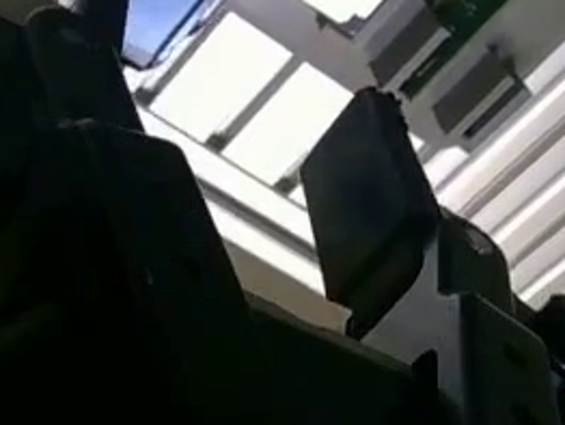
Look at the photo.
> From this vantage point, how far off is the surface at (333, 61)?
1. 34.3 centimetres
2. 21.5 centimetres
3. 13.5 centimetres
1. 34.3 centimetres
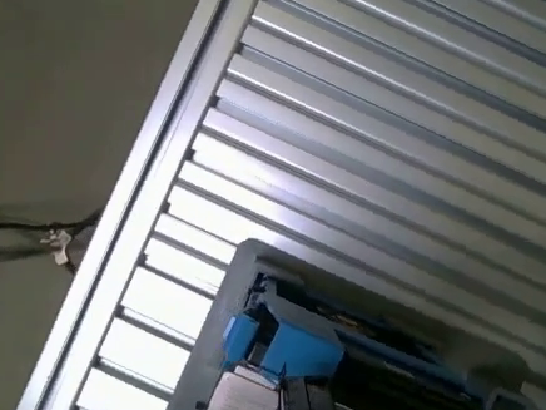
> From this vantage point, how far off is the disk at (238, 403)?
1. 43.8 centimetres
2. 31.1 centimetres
2. 31.1 centimetres
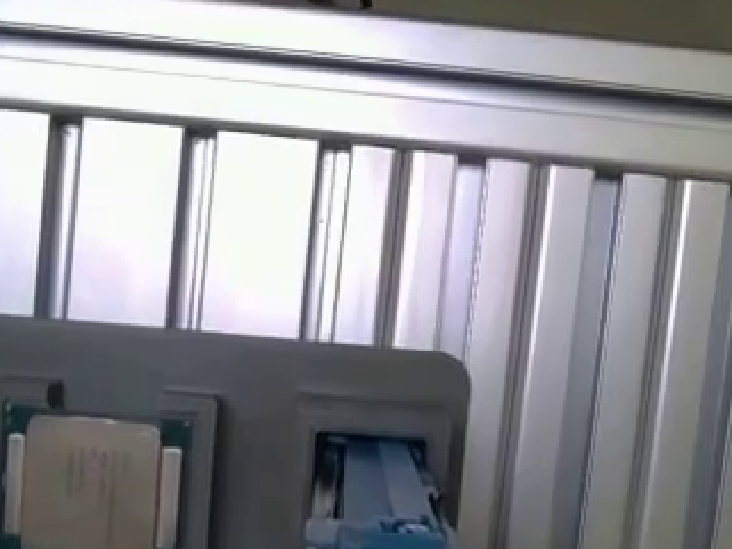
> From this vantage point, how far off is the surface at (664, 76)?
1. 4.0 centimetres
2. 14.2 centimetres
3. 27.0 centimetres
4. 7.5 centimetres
3. 27.0 centimetres
